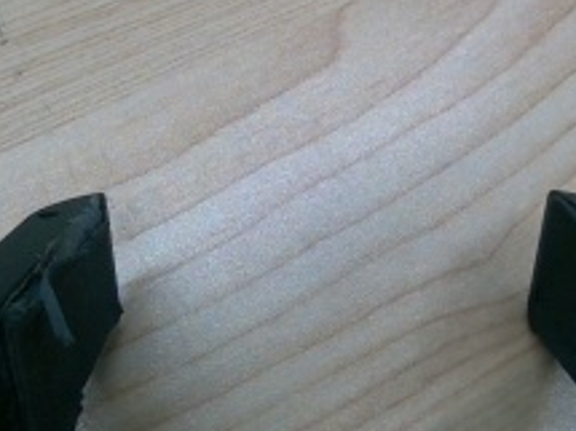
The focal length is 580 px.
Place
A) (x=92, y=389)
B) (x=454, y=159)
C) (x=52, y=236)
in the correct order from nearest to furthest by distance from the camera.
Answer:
(x=52, y=236) < (x=92, y=389) < (x=454, y=159)

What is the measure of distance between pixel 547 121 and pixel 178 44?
0.08 m

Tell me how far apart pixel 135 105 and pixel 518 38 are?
8.7 cm

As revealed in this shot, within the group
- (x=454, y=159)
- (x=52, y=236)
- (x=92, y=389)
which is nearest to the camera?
(x=52, y=236)

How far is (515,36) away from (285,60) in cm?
5.3

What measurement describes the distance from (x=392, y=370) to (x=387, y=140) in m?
0.05

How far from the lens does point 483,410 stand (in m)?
0.10

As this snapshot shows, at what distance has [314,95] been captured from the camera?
12.7 cm

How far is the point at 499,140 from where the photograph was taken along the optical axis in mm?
122

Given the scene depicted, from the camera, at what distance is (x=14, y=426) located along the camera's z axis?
0.06 meters

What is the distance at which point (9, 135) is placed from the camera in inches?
4.77

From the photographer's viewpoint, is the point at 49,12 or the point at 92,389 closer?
the point at 92,389

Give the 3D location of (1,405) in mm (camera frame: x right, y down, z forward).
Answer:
(-31, 21, 62)

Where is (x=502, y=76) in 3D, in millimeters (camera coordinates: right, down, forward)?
(47, -31, 130)

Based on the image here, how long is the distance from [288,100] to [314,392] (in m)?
0.06

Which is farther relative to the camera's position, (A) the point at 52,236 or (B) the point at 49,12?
(B) the point at 49,12

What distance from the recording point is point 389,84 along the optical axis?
0.13m

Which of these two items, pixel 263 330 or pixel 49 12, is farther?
pixel 49 12

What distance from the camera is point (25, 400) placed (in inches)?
2.52

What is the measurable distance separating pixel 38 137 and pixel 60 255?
0.06 meters

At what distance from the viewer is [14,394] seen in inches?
2.47

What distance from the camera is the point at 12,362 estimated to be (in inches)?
2.44

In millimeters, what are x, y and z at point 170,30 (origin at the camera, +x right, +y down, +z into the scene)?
(-27, -42, 135)
